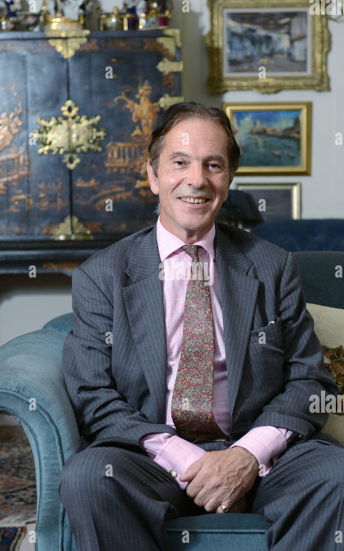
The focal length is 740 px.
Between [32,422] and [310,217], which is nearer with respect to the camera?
[32,422]

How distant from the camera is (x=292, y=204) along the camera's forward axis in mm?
4610

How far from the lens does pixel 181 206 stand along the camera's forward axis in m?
1.89

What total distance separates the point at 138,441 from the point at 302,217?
313cm

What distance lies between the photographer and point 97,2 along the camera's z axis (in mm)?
4435

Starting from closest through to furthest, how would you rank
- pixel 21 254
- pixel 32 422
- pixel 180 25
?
pixel 32 422
pixel 21 254
pixel 180 25

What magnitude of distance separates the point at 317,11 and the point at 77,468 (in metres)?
3.75

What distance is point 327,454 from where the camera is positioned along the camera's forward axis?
5.35 feet

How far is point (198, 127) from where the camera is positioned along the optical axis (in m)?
1.87

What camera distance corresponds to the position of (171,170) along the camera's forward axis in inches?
74.8

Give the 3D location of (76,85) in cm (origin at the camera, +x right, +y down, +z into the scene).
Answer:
(-51, -102, 401)

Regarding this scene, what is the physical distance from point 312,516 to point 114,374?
60 cm

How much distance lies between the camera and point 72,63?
13.1 ft

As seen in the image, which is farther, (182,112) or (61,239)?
(61,239)

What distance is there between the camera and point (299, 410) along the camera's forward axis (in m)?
1.80

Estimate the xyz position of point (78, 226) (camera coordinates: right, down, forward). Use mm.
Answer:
(-514, -270, 4066)

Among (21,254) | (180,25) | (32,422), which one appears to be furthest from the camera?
(180,25)

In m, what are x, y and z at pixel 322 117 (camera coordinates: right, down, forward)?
(0.93, -0.98, 4.59)

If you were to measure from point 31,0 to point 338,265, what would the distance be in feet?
9.61

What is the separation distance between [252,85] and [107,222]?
4.22 ft

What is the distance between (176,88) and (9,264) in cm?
129

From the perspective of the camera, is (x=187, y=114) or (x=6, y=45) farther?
(x=6, y=45)

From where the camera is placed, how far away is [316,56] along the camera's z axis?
452 cm
